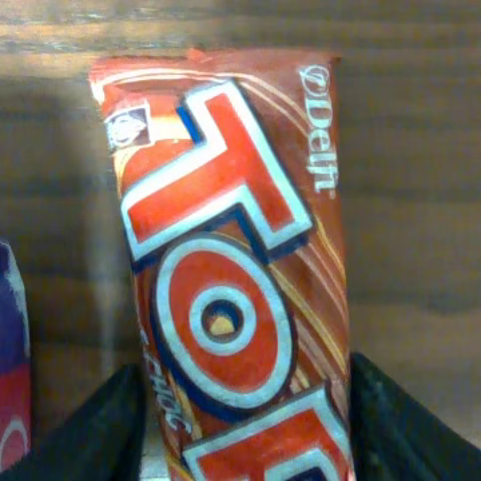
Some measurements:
1. Where's the red-orange chocolate bar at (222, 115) relative to you, gripper frame, all three ways?
Left by 1 mm, then up by 60 mm, then forward by 3 mm
